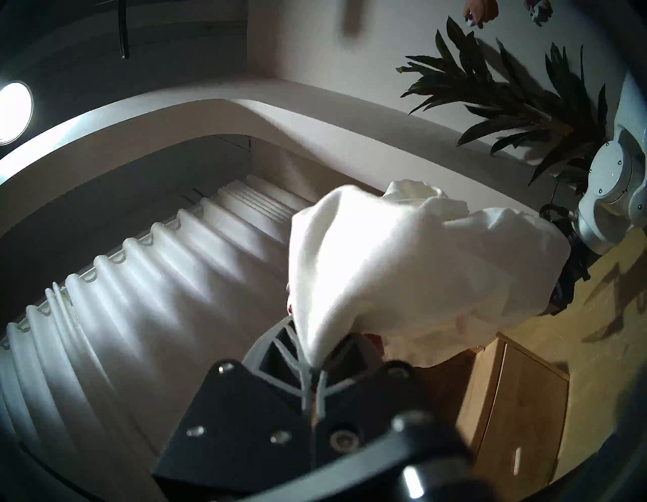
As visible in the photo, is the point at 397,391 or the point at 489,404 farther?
the point at 489,404

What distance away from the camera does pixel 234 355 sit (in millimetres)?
1209

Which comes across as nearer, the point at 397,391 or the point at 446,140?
the point at 397,391

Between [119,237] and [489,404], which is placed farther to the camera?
[119,237]

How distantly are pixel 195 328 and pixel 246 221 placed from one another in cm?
95.5

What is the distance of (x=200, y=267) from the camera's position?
5.131 ft

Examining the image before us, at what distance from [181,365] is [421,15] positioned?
215.6 cm

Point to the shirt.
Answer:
(402,266)

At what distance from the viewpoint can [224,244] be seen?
1714mm

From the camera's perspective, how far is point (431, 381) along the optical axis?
53.4cm

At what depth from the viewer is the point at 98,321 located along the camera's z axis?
1197 mm

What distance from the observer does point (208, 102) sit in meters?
1.243

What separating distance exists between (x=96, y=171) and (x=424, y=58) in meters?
1.534

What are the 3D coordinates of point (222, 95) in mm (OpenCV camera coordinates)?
(-549, -873, 1294)

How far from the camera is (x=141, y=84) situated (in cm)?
249.8

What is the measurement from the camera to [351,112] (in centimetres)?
125.1

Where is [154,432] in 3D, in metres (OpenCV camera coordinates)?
(-0.714, 0.791, 0.878)

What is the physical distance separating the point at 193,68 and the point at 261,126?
2.651 metres
